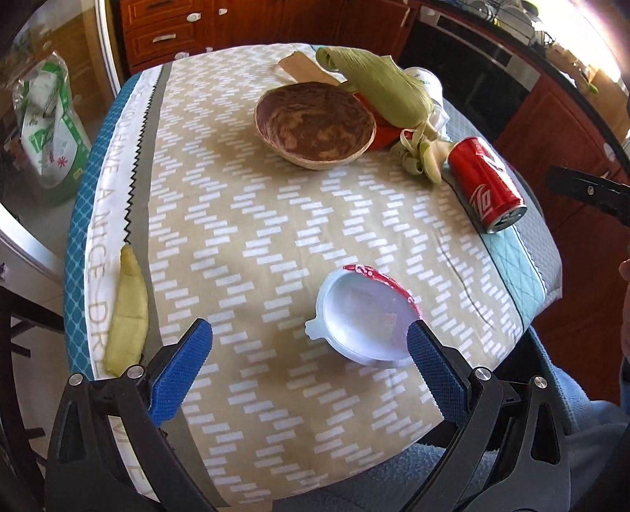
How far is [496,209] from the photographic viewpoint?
16.9 cm

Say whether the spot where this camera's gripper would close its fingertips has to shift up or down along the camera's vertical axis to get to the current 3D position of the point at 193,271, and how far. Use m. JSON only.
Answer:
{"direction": "up", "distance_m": 0.025}

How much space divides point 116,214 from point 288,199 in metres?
0.142

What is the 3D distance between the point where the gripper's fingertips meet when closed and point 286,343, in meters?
0.019

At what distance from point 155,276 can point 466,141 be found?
11.79 inches

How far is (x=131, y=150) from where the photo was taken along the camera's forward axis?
0.179 metres

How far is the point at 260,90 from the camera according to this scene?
246 mm

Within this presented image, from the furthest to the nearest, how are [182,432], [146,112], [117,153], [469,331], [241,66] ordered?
[241,66]
[146,112]
[117,153]
[469,331]
[182,432]

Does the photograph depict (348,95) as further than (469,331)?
Yes

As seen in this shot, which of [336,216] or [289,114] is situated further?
[289,114]

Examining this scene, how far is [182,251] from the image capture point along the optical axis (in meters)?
0.144

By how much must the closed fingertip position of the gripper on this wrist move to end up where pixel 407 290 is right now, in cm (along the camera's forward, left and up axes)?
(2.6, -6.9, 1.1)

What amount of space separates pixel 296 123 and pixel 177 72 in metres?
0.273

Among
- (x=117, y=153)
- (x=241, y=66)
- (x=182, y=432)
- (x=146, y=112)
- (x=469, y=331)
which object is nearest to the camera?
(x=182, y=432)

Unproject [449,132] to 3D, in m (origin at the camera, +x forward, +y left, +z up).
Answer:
(0.282, -0.212, 0.184)

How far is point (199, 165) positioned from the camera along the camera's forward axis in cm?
18.0

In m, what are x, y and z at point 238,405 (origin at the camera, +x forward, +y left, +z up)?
(0.111, 0.039, -0.083)

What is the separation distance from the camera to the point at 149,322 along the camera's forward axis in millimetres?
121

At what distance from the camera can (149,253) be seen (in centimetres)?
13.9

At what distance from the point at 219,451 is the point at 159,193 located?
18.6 cm

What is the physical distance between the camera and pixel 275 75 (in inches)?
10.72

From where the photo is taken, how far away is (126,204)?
0.500ft

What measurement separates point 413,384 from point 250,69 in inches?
16.58

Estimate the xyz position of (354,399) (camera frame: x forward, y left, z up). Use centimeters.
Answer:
(12.0, -2.7, -8.3)

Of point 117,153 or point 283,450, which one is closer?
point 283,450

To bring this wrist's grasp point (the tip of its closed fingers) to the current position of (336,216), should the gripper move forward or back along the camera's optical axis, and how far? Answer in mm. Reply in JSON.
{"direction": "forward", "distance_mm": 43}

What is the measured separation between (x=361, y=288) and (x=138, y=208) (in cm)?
17.3
